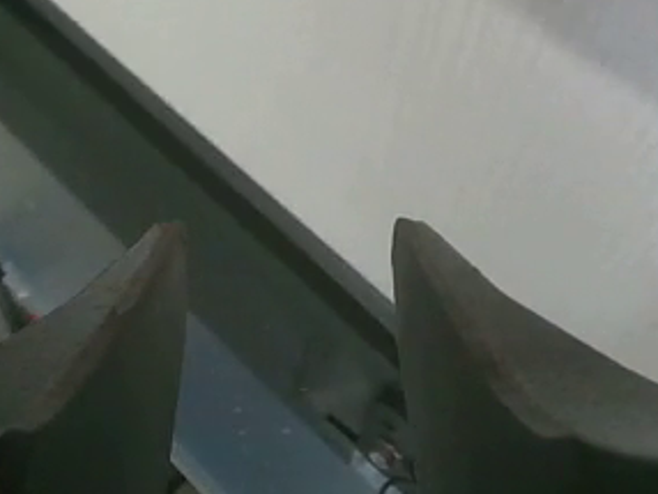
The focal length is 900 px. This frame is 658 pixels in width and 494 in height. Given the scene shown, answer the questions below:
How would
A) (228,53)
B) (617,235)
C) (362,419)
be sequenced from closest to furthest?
1. (617,235)
2. (228,53)
3. (362,419)

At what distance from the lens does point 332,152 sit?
0.273 meters

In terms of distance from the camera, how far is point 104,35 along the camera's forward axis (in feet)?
1.139

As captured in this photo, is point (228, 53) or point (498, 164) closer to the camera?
point (498, 164)

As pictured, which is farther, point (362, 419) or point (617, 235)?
point (362, 419)

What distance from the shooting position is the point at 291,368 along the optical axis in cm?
41.1

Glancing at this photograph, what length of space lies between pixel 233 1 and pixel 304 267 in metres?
0.125

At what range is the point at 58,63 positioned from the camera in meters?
0.383

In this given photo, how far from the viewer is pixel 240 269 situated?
388 mm

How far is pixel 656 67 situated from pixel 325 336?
0.220m

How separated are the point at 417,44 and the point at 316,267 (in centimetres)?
15.3

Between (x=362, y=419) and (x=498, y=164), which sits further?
(x=362, y=419)

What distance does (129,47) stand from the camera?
0.335 m

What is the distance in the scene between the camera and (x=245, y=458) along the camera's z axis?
56.7cm

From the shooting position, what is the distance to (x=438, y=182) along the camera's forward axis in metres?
0.240

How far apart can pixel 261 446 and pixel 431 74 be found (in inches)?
13.85

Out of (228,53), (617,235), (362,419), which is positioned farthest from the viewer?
(362,419)

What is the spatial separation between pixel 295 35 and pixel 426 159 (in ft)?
0.165

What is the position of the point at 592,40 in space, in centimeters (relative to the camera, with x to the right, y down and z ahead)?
(5.1, -4.0, 16.9)

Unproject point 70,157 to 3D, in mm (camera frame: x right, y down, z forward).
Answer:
(-130, -46, 451)

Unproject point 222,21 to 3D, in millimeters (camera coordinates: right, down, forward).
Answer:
(-32, -69, 270)

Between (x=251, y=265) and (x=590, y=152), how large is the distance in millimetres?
210

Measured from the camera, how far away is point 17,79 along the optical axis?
1.419 ft
